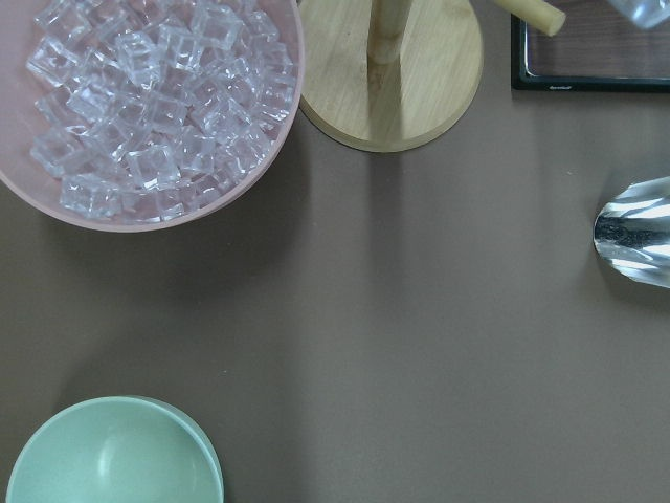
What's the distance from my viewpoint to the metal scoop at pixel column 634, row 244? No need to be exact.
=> Roughly 0.35 meters from the viewpoint.
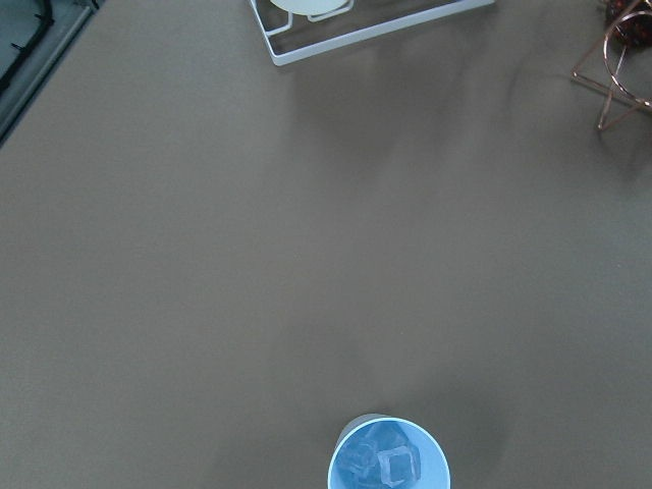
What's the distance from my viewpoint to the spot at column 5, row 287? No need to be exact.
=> Roughly 0.39 meters from the viewpoint.
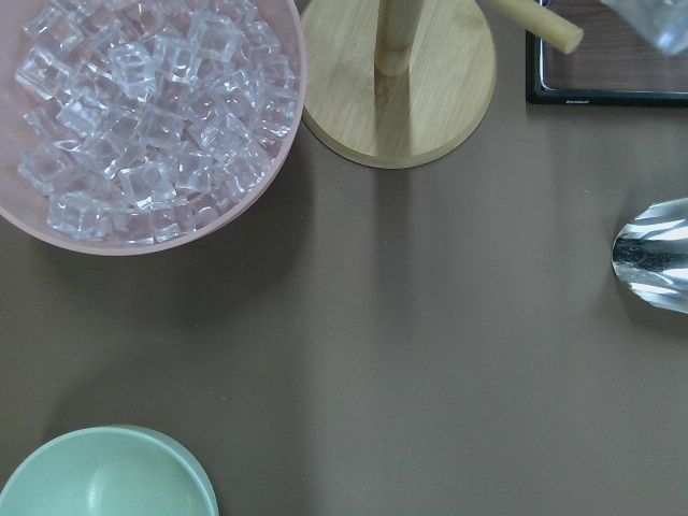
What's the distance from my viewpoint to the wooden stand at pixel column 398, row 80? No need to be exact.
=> Roughly 0.36 meters from the viewpoint.
